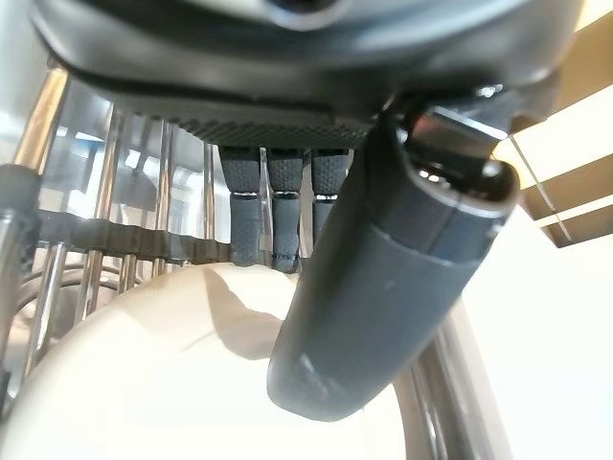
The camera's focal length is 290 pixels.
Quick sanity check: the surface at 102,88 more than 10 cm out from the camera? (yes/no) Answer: No
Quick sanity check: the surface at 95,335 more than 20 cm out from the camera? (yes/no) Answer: No
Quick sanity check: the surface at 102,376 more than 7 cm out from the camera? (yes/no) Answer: Yes
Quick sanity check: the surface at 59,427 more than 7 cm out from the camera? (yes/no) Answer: Yes
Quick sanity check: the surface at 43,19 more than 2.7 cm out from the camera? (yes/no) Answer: Yes
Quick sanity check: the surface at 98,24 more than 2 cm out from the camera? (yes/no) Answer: Yes
